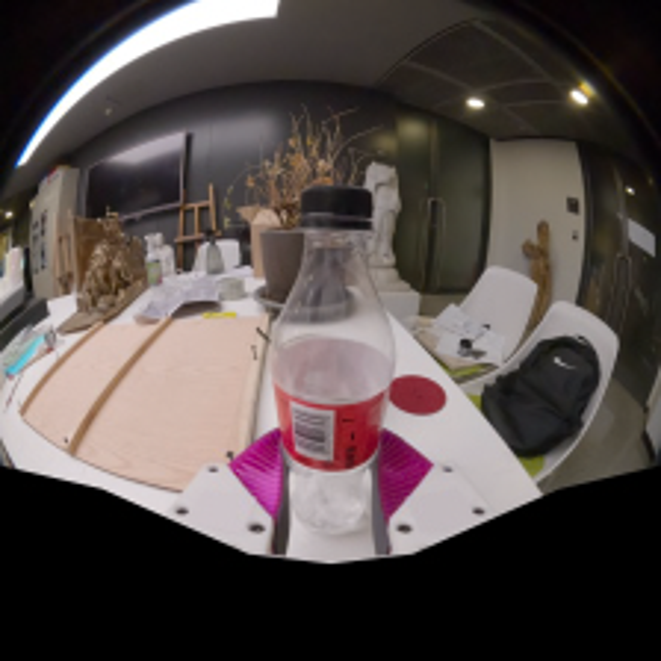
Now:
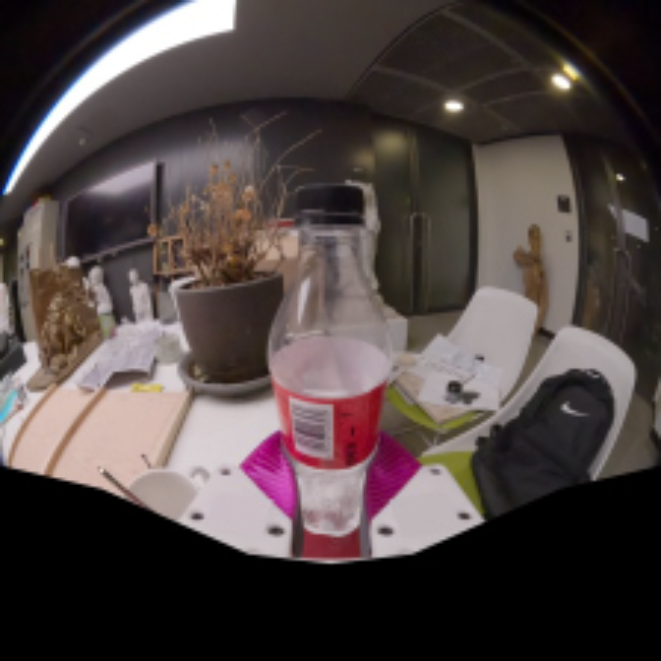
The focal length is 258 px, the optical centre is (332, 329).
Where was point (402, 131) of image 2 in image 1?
[425, 120]
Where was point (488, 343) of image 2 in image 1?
[494, 314]
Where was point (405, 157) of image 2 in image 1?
[426, 145]
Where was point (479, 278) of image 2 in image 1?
[488, 262]
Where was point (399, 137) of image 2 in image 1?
[422, 125]
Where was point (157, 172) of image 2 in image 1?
[187, 142]
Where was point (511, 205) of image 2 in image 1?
[524, 199]
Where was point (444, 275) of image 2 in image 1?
[455, 258]
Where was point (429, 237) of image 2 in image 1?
[443, 221]
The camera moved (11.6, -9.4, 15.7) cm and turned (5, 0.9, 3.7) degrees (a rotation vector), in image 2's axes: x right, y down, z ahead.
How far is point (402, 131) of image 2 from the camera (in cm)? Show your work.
Same point in image 1: (425, 120)
Lens distortion: too large to triangulate
Depth by eye ≈ 246.5 cm
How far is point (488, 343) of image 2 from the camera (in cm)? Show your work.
Same point in image 1: (494, 314)
Lens distortion: too large to triangulate
Depth by eye ≈ 98.6 cm
